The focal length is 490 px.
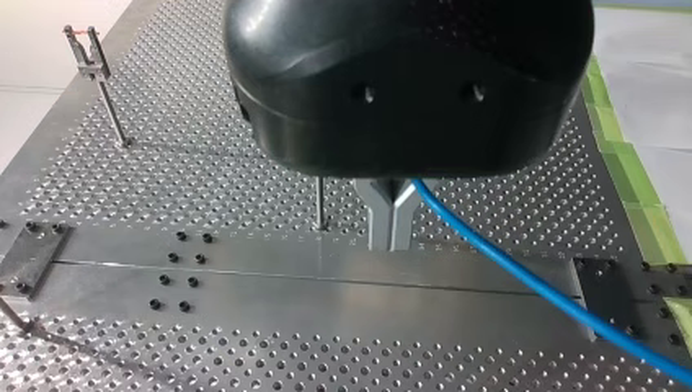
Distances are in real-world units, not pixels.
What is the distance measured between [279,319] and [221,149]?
277 mm

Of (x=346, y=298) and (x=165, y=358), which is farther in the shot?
(x=346, y=298)

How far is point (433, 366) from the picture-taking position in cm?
47.8

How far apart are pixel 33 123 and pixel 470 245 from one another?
67.72 inches

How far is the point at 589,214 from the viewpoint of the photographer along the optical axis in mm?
614

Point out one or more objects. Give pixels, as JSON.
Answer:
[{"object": "blue cable", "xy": [523, 276]}]

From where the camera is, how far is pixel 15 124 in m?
1.717

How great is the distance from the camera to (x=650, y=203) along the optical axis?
629 millimetres

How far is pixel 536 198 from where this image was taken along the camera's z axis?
630 mm

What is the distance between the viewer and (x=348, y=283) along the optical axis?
0.540 meters

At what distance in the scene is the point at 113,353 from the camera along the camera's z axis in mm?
482

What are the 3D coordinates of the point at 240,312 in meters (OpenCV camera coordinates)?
(-0.113, 0.109, 0.514)

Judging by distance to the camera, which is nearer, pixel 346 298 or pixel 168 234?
pixel 346 298

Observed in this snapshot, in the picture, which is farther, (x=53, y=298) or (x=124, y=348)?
(x=53, y=298)

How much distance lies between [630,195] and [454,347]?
332 millimetres

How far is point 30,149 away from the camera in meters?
0.665

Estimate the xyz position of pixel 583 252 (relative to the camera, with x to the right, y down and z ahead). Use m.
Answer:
(0.269, 0.052, 0.575)

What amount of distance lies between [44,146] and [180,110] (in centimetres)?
18.3
